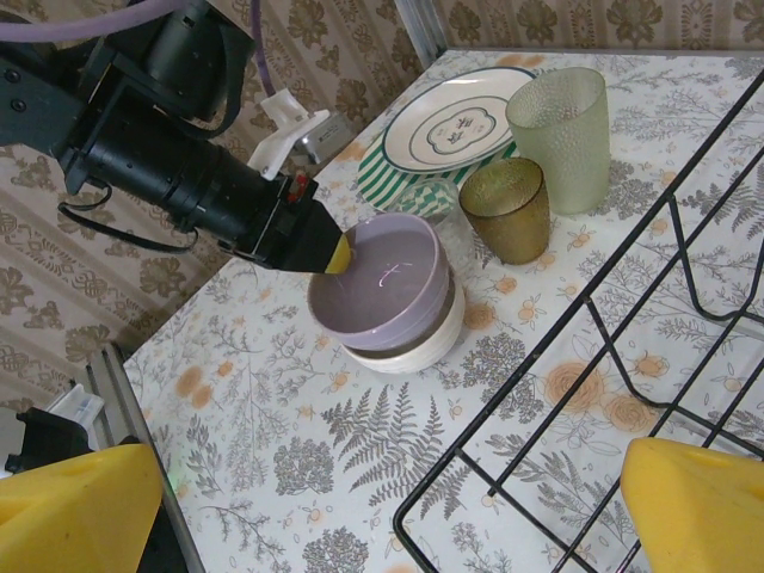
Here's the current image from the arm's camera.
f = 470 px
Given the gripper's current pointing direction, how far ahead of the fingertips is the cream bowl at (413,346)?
23.0 centimeters
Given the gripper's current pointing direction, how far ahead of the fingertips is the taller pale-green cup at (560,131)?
30.6 centimeters
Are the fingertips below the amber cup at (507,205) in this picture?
Yes
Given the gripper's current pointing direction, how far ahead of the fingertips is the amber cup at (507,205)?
31.2 centimeters
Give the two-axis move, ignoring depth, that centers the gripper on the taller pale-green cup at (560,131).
13.7 centimeters right and 2.8 centimeters up
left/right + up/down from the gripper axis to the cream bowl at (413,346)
2.2 centimeters right and 11.8 centimeters down
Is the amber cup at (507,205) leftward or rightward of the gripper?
Right
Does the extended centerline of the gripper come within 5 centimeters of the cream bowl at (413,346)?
No
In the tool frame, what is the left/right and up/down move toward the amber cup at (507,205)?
10.4 centimeters right and 3.3 centimeters down
